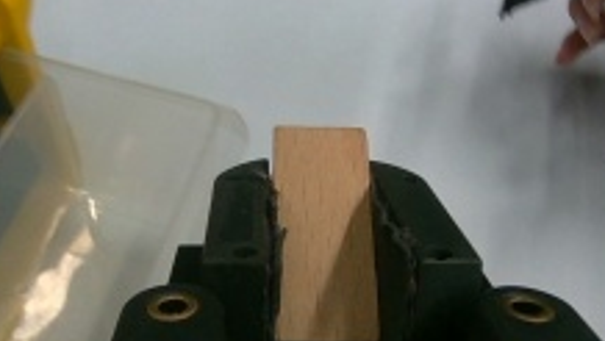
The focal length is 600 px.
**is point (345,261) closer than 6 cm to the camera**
No.

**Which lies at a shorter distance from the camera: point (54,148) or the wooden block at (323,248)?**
The wooden block at (323,248).

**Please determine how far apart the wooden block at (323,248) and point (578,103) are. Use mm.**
340 mm.

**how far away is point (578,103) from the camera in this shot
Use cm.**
38.3 cm.

